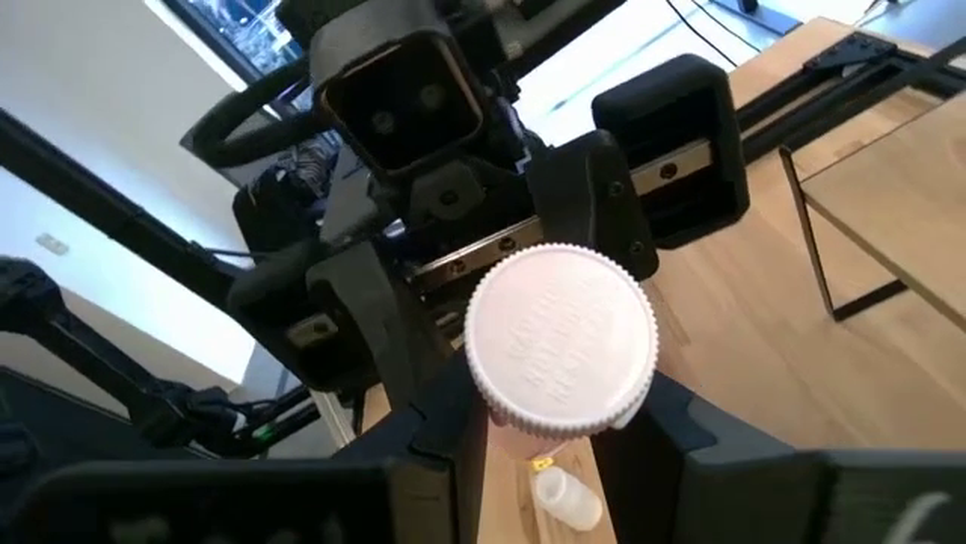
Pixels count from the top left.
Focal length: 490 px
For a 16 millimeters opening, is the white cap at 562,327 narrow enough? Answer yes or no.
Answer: no
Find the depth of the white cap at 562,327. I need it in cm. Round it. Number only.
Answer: 7
